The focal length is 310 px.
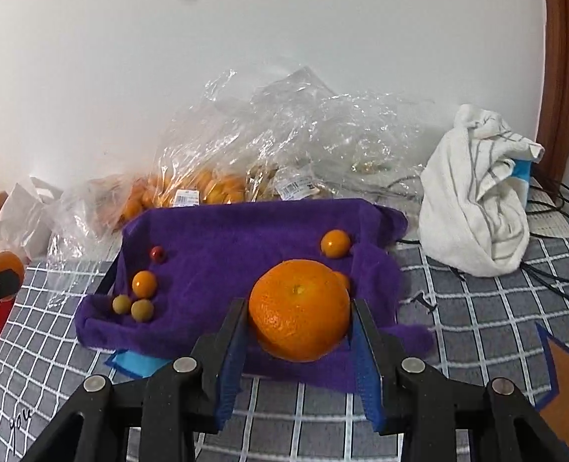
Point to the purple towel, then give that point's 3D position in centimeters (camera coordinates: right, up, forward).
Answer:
(242, 238), at (-5.5, -1.1, 40.5)

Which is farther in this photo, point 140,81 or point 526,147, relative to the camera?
point 140,81

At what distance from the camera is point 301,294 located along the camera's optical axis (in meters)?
0.108

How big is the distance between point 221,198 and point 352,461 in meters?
0.383

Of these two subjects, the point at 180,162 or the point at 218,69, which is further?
the point at 180,162

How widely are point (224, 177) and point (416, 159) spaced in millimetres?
294

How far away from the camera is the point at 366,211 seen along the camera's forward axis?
1.149ft

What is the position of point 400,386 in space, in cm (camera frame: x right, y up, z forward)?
(3.0, -4.2, 7.0)

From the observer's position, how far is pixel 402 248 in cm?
34.3

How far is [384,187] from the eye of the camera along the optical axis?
16.19 inches

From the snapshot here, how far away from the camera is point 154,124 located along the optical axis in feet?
1.674

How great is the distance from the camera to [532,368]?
18.8 centimetres

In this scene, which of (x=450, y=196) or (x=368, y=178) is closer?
(x=450, y=196)

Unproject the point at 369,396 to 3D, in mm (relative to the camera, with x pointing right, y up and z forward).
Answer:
(23, -45, 73)

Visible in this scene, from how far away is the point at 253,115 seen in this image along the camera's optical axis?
1.479ft

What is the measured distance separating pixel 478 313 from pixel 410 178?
22.5cm

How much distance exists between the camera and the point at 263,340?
106 mm

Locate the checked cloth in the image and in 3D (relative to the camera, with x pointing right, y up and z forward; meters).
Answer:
(467, 338), at (0.168, -0.101, 0.236)

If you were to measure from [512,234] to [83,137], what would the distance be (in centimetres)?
76.2
